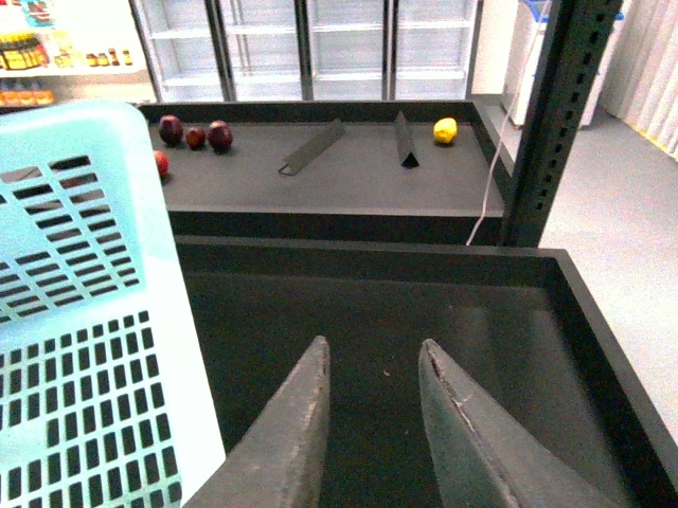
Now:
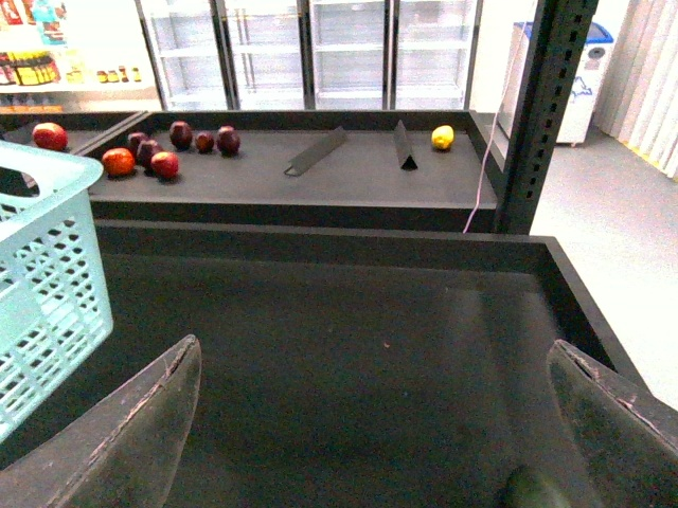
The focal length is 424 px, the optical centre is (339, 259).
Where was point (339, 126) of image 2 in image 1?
[336, 117]
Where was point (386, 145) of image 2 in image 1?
[385, 139]
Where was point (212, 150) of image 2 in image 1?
[204, 146]
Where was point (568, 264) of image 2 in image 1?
[580, 282]
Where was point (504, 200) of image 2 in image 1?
[513, 209]
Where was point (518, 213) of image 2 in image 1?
[528, 224]
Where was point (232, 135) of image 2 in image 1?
[224, 131]
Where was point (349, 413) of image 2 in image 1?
[347, 453]
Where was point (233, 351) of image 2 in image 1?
[225, 381]
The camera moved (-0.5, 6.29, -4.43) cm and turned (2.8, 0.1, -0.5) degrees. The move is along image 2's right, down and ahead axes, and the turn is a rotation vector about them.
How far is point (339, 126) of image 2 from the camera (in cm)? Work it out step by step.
Same point in image 1: (336, 117)
Lens distortion: small
With the camera's turn undone = (336, 117) rotated by (-2.8, -0.1, 0.5) degrees = (336, 140)
Shift in y = 140 − 126 = 14 px
Pixels from centre = 140 − 259 = -119 px
Depth = (focal length × move down − pixels from centre × move ahead) ÷ shift = (424 × 6.29 − (-119) × (-4.43)) ÷ 14 = (2666.96 − 527.17) ÷ 14 = 2139.79 ÷ 14 = 152.8 cm
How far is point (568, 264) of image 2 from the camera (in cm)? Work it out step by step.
Same point in image 1: (580, 282)
Lens distortion: small
With the camera's turn undone = (580, 282) rotated by (-2.8, -0.1, 0.5) degrees = (580, 305)
Shift in y = 305 − 264 = 41 px
Pixels from centre = 305 − 259 = 46 px
Depth = (focal length × move down − pixels from centre × move ahead) ÷ shift = (424 × 6.29 − 46 × (-4.43)) ÷ 41 = (2666.96 − (-203.78)) ÷ 41 = 2870.74 ÷ 41 = 70.0 cm
